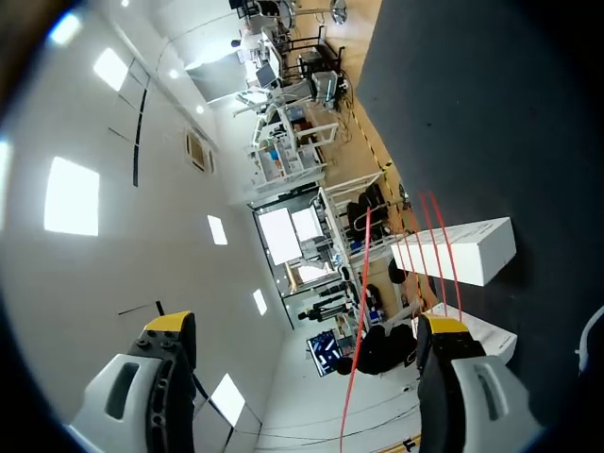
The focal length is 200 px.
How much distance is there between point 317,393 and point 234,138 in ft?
20.55

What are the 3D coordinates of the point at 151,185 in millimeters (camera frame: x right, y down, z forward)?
(-1939, -568, 1874)

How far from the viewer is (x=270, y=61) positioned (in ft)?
5.37

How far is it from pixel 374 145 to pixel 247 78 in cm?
468.7

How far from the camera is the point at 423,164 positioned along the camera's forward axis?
373 millimetres

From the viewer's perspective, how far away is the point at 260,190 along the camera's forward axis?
487.5cm

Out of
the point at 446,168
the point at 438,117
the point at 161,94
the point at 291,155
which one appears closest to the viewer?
the point at 438,117

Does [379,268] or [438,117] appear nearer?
[438,117]

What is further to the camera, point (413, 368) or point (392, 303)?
point (392, 303)

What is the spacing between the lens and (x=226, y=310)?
9.500ft

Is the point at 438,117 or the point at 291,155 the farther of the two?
the point at 291,155

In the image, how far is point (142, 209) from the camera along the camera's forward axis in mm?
1647

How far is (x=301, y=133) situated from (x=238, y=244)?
3.08 m

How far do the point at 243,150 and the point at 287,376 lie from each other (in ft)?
18.29

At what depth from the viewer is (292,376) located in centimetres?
331.6

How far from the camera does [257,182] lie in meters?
4.57

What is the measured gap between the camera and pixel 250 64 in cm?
378.5

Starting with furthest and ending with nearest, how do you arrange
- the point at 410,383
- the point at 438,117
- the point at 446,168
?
the point at 410,383 > the point at 446,168 > the point at 438,117

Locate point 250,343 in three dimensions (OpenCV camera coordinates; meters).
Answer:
(-1.066, 2.138, 3.220)

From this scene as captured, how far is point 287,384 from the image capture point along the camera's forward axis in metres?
3.04

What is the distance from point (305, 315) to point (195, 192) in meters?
3.37

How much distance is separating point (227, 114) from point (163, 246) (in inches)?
191.30

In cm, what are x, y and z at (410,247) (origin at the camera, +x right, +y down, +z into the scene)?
(20.9, 3.4, 36.4)
